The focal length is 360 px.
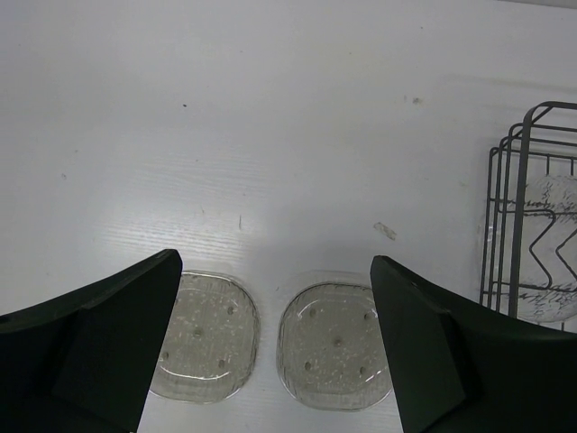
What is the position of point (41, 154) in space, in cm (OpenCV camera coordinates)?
(-29.3, -7.7, 41.5)

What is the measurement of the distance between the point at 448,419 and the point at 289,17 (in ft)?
1.530

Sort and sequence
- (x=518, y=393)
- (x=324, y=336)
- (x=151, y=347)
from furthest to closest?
(x=324, y=336)
(x=151, y=347)
(x=518, y=393)

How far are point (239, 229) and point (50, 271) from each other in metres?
0.225

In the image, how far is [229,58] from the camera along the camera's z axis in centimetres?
43.2

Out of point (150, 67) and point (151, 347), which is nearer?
point (151, 347)

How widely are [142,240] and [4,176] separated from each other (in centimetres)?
18.0

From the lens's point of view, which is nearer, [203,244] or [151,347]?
[151,347]

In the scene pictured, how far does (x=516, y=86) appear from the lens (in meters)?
0.444

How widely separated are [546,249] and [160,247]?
1.541 ft

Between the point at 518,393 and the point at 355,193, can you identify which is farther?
the point at 355,193

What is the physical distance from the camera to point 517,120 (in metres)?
0.442

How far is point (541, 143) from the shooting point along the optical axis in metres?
0.439

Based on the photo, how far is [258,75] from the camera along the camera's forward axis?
17.01 inches

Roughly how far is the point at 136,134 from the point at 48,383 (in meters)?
0.400

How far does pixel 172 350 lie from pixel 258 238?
0.535 feet

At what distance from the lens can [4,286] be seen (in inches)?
15.94

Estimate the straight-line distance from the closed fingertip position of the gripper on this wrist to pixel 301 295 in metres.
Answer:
0.277

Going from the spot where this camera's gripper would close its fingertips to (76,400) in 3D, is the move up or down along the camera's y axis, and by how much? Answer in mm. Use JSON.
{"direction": "down", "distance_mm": 24}

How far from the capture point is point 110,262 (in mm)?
412

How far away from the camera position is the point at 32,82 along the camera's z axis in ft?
1.378

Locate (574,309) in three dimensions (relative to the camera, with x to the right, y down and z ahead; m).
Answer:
(0.349, 0.110, 0.428)

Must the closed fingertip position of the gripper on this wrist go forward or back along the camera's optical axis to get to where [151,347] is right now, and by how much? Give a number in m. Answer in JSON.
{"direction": "back", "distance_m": 0.028}

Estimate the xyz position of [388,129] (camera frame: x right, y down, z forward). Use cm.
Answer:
(12.3, -11.1, 43.5)

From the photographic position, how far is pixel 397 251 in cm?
42.6

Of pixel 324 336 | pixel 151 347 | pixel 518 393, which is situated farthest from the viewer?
pixel 324 336

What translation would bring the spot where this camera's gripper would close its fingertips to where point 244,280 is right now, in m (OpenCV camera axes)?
(-0.045, 0.054, 0.268)
